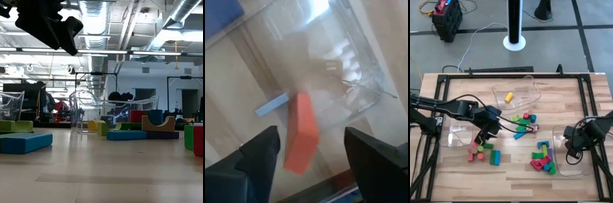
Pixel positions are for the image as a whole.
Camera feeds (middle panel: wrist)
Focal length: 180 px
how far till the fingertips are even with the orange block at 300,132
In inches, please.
I'd say 0.4 inches.
